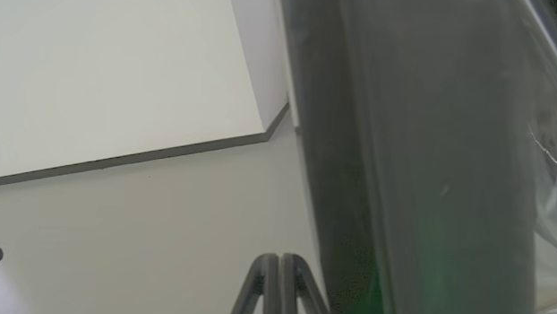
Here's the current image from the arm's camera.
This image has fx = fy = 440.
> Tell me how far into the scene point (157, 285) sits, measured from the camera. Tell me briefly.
Maybe 0.97 m.
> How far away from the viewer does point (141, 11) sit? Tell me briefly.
Maybe 1.76 m.
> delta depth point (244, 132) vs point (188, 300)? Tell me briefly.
Point (244, 132) is farther by 1.01 m.
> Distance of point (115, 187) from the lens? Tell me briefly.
It's roughly 1.74 m from the lens.
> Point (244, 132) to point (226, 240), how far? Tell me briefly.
It comes to 0.86 m.
